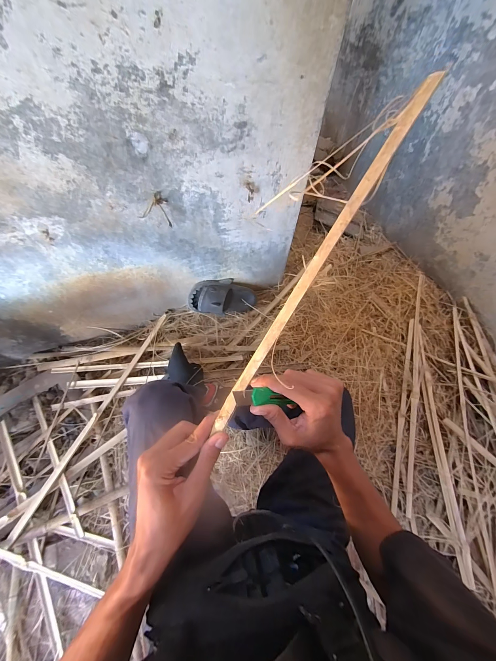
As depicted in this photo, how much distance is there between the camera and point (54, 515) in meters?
0.78

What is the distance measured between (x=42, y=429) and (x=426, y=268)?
1686 millimetres

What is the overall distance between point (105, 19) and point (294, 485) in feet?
3.01

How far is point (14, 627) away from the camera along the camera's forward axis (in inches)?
26.19

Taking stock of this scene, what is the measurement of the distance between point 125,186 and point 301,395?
62.6 centimetres

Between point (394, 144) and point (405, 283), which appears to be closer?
point (394, 144)

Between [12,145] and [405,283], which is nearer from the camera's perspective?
[12,145]

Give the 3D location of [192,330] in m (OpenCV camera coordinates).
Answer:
(-0.237, 0.001, 1.098)

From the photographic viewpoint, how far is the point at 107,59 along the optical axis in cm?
43.3

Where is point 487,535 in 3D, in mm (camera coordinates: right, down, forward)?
(693, 595, 752)

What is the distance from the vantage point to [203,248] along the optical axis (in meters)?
0.85

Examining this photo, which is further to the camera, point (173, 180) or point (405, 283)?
point (405, 283)

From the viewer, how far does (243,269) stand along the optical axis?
3.352 ft

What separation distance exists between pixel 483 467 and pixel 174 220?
1231 mm

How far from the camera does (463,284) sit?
41.43 inches

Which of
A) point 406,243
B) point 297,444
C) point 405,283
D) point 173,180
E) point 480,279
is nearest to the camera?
point 297,444

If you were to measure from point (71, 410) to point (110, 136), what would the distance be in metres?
0.85

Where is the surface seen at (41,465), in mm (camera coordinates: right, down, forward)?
(-677, 441, 850)

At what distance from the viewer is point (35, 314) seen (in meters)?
0.86

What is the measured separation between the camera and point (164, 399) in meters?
0.46

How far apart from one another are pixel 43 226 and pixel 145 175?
11.06 inches

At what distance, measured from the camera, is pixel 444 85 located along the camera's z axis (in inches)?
37.90

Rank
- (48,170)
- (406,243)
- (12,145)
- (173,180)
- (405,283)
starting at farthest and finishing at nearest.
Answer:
1. (406,243)
2. (405,283)
3. (173,180)
4. (48,170)
5. (12,145)
